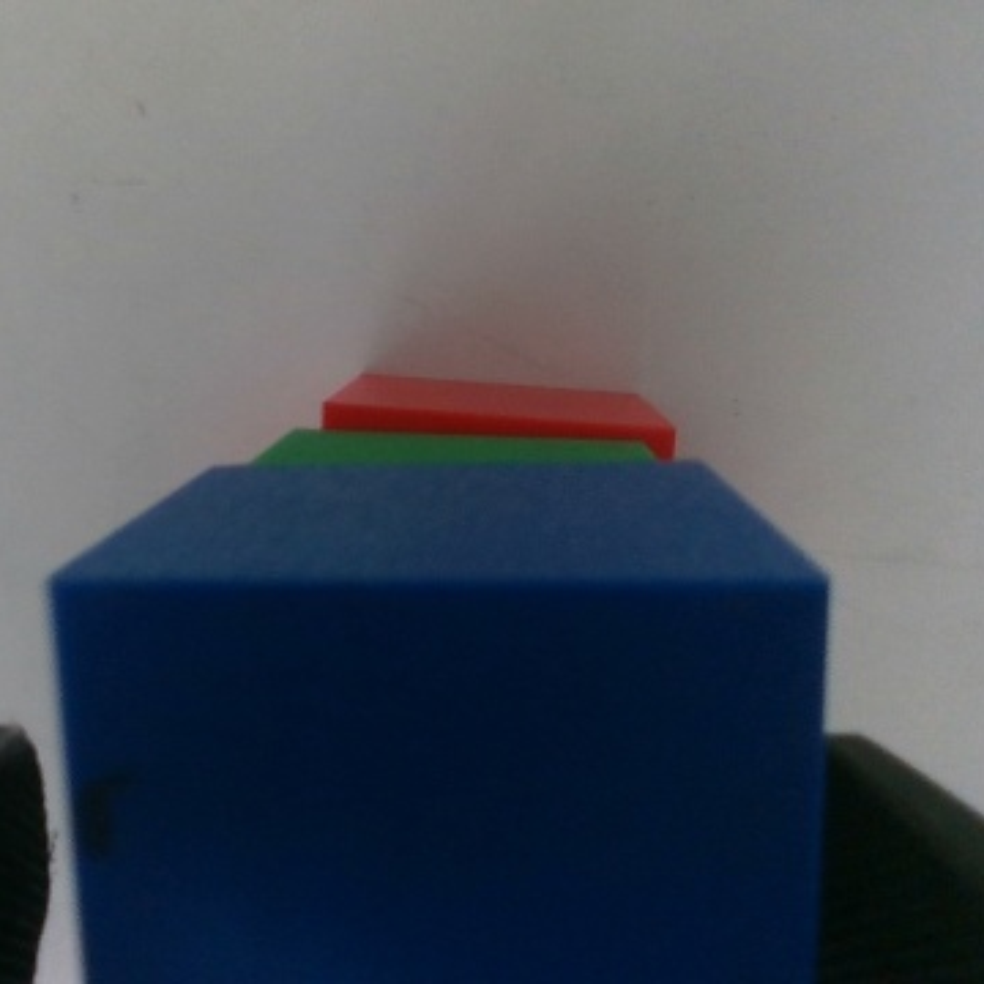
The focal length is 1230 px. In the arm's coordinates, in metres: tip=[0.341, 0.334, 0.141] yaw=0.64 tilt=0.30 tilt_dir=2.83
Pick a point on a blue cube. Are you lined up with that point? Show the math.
Blue cube: at (444, 717)
Where the gripper would land: (412, 819)
Gap right in the picture ~ 0.004 m
Gap up in the picture ~ 0.014 m
Picture right, in the arm's axes = (cos(yaw), sin(yaw)) = (cos(0.64), sin(0.64)) = (0.802, 0.597)
Picture up, in the arm's axes = (-sin(yaw), cos(yaw)) = (-0.597, 0.802)
Move = gap right * picture right + gap up * picture up = 0.004 * (0.802, 0.597) + 0.014 * (-0.597, 0.802) = (-0.005, 0.014) m
Target = tip + move = (0.341, 0.334) + (-0.005, 0.014) = (0.336, 0.348) m
Distance to move = sqrt((-0.005)**2 + 0.014**2) = 0.015 m
Lined up (within 0.02 m)? 0.015 < 0.02, so yes
